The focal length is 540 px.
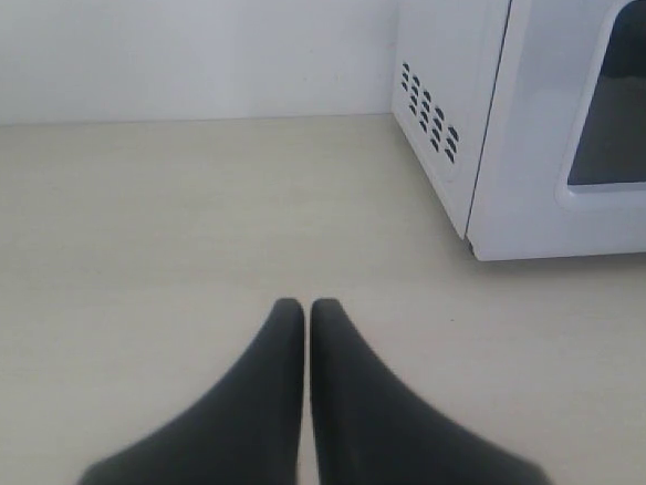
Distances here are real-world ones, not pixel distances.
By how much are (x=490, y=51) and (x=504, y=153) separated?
67 mm

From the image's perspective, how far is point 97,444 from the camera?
30.6 cm

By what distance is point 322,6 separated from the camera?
58.0 cm

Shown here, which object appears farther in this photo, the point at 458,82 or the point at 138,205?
the point at 138,205

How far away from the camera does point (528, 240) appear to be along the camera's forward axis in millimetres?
397

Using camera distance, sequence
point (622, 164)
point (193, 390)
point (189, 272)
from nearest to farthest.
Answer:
point (193, 390), point (622, 164), point (189, 272)

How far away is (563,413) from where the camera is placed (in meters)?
0.325

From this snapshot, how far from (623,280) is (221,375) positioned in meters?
0.303

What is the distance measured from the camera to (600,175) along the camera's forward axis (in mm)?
379

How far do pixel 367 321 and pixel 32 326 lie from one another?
23.2cm

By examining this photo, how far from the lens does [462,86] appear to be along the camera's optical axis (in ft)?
1.331

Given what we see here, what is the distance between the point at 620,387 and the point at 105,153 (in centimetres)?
52.3

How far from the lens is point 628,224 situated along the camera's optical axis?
40.2cm

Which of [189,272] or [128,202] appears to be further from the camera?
[128,202]

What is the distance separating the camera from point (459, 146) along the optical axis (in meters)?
0.423

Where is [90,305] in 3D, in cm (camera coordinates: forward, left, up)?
(39.7, 16.9, -4.5)

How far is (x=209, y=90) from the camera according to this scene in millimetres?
630

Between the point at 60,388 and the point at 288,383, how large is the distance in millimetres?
308

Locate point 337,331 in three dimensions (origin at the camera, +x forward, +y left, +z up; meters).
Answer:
(0.100, -0.003, -0.016)

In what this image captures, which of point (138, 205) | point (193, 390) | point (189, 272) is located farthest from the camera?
point (138, 205)

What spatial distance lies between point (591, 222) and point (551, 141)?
0.081 m

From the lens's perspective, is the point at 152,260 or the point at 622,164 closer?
the point at 622,164

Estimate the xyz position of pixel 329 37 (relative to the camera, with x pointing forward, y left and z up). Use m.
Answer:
(0.601, -0.007, 0.230)
